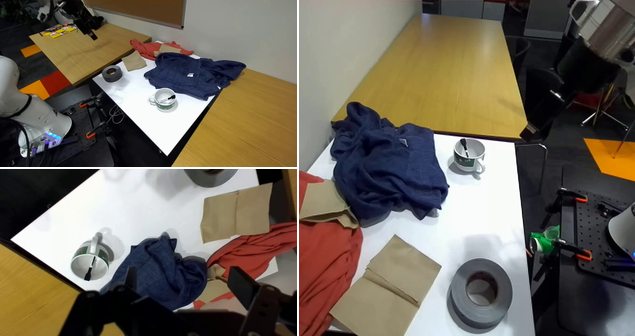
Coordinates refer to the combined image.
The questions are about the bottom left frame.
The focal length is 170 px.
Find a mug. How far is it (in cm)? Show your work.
Pixel: (80, 265)
Edge pixels: (71, 265), (108, 252)
Size in pixels = √((108 − 71)² + (265 − 252)²) = 39 px
True size ≈ 12.7 cm
Depth = focal length × true size / size in pixels = 170 × 12.7 / 39 = 55.4 cm
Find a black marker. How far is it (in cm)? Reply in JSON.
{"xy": [88, 274], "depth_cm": 60.5}
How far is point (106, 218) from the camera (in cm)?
54.6
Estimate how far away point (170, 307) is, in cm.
76.3
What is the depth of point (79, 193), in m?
0.489
